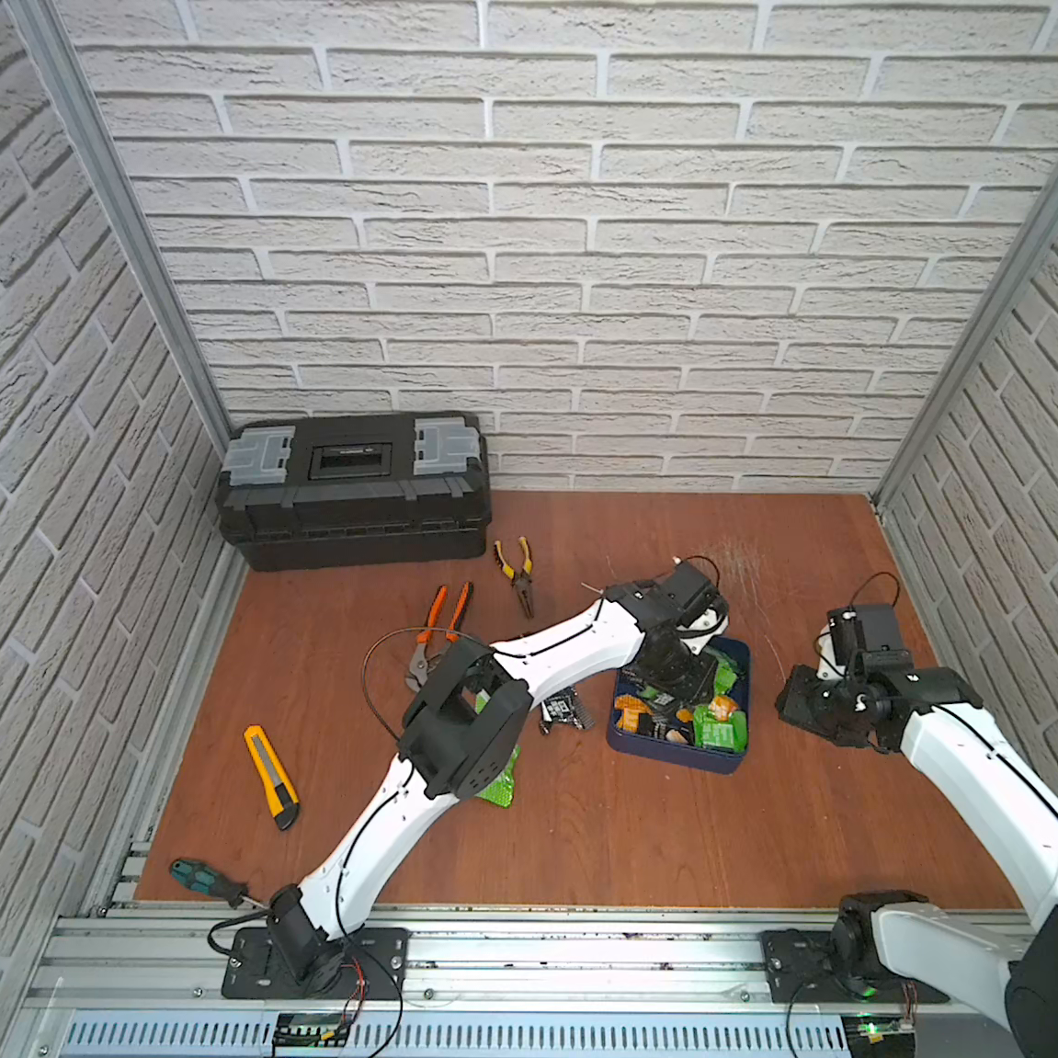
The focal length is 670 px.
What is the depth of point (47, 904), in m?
0.764
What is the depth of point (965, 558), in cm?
104.5
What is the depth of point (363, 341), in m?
1.033
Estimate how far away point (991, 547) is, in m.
0.983
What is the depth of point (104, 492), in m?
0.845
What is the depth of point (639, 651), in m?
0.714
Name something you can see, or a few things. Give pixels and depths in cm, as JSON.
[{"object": "black plastic toolbox", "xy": [390, 486], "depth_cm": 100.2}, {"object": "yellow handled pliers", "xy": [510, 571], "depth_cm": 110.8}]
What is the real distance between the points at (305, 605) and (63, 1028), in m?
0.575
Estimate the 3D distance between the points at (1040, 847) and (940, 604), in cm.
75.0
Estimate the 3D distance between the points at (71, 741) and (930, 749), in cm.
91.4
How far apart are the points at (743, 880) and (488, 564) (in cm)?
59.6
